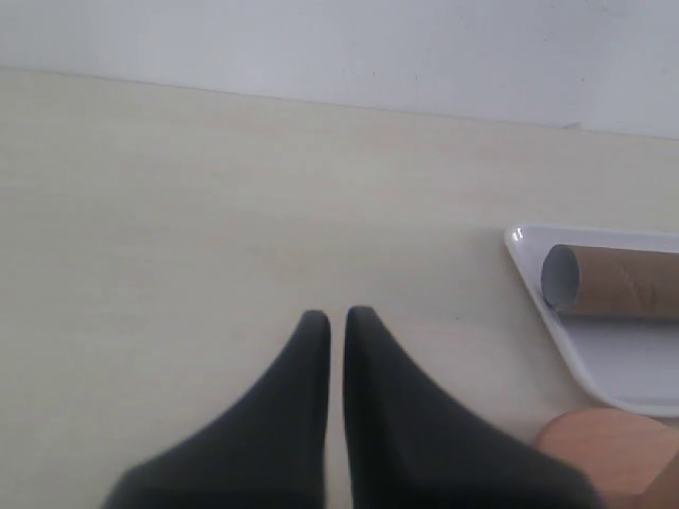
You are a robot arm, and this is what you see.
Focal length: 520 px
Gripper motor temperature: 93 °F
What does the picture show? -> A pale tabletop against a white wall, with a brown cardboard tube in a white tray on the right, a pinkish rounded object at the lower right and dark gripper fingers at the bottom.
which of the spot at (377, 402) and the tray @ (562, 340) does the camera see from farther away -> the tray @ (562, 340)
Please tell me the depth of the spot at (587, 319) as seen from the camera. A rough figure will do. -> approximately 39 cm
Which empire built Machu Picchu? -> The Inca Empire built Machu Picchu.
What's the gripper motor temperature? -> 93 °F
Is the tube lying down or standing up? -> Lying down
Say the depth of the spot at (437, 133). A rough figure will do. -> approximately 63 cm
